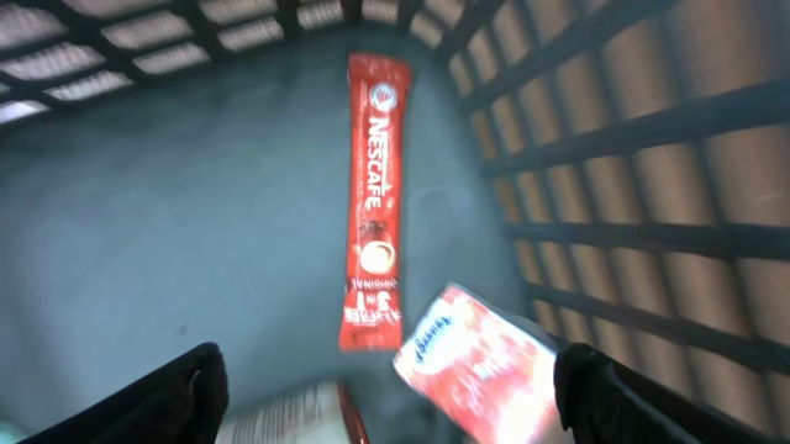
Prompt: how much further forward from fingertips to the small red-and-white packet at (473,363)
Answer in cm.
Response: 7.2 cm

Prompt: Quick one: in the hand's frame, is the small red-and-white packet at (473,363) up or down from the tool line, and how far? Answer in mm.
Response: down: 72 mm

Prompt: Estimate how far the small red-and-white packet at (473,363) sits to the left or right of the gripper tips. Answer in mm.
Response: right: 38 mm

